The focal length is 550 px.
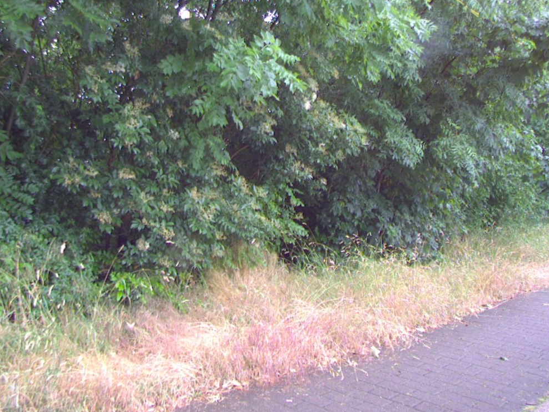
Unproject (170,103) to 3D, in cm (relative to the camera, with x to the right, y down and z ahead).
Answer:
(-92, -88, 480)

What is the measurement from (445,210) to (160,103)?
22.6 feet

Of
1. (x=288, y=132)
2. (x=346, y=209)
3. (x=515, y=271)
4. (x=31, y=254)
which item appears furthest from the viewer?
(x=515, y=271)

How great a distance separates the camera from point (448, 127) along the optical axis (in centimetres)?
796

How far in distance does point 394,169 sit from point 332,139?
128 inches

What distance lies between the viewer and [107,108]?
4510 millimetres

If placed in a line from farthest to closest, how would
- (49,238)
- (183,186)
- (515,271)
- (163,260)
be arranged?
(515,271), (183,186), (163,260), (49,238)

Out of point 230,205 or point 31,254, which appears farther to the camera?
point 230,205

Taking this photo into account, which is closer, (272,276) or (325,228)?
(272,276)

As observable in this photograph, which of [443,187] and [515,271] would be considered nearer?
[515,271]

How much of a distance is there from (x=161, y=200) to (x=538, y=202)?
1180 cm

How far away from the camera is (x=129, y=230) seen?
5.33m

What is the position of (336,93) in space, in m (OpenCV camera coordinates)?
(0.86, -1.55, 8.09)

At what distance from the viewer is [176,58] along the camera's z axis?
4.39m

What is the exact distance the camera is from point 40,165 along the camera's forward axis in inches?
182

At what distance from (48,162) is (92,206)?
0.72m

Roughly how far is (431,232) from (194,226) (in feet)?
20.1

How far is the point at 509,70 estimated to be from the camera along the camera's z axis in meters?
7.53

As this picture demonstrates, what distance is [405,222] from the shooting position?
29.7ft

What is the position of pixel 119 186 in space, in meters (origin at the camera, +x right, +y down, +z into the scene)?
(-1.36, -0.16, 4.73)

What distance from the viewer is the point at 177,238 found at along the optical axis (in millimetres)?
4913

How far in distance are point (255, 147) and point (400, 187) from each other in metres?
4.01

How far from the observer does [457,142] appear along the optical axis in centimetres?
707
